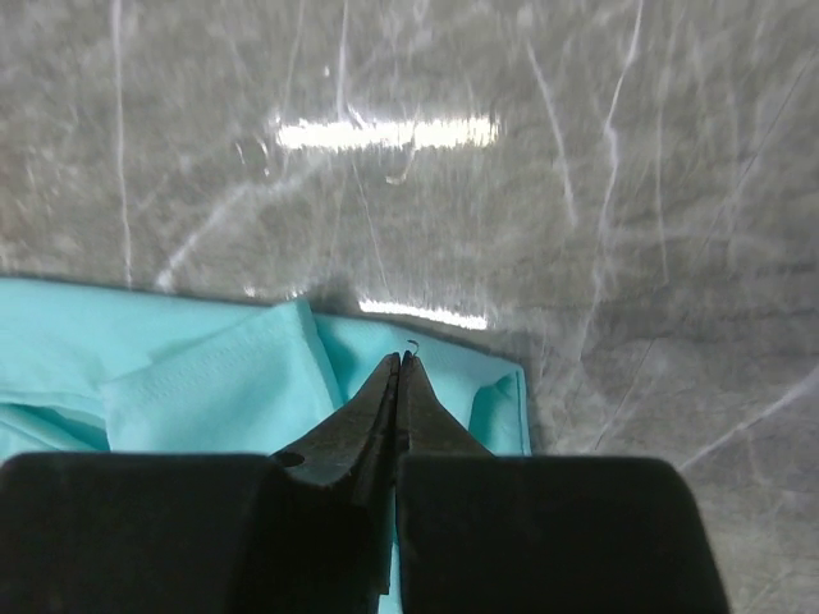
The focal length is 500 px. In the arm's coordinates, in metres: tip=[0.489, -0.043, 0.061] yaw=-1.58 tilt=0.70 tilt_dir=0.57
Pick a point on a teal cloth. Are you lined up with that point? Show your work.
Teal cloth: pixel (197, 384)
Going straight down, the gripper lands at: (456, 321)
Gap right in the image ≈ -0.113 m
Gap up in the image ≈ -0.038 m
Image right, in the arm's axes = (cos(yaw), sin(yaw)) = (cos(-1.58), sin(-1.58)) = (-0.009, -1.000)
Image up, in the arm's axes = (-sin(yaw), cos(yaw)) = (1.000, -0.009)
Move = gap right * image right + gap up * image up = -0.113 * (-0.009, -1.000) + (-0.038) * (1.000, -0.009) = (-0.037, 0.113) m
Goal = tip + move = (0.489, -0.043) + (-0.037, 0.113) = (0.452, 0.070) m
Length of the move = sqrt((-0.037)^2 + 0.113^2) = 0.119 m
Lined up (within 0.02 m)? 0.119 >= 0.02, so no
